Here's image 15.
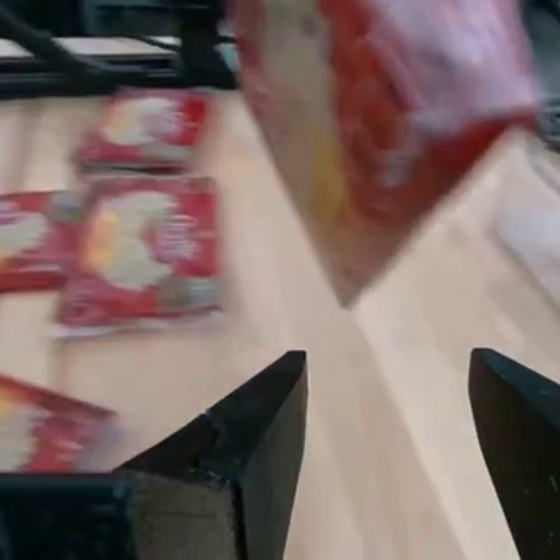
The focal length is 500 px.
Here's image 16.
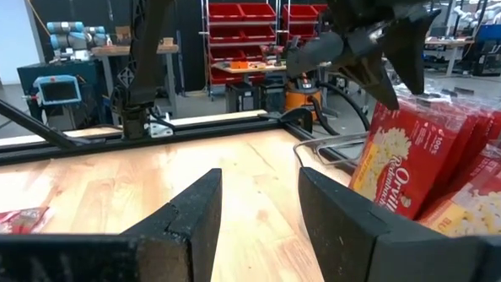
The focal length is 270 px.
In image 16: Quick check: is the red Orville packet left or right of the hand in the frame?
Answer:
Left
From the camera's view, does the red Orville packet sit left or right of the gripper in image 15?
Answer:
Left
